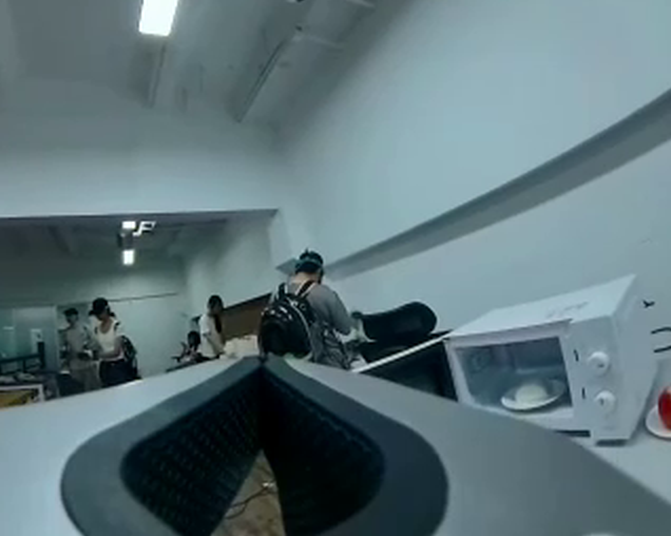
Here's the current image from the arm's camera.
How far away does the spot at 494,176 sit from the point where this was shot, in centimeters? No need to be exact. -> 157 centimeters
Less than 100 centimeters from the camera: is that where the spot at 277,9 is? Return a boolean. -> false
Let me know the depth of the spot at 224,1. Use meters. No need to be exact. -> 1.67 meters
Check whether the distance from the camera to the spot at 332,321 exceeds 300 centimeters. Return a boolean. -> false
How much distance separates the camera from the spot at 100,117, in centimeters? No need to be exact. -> 208 centimeters
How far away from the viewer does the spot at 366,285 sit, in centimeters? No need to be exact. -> 270 centimeters
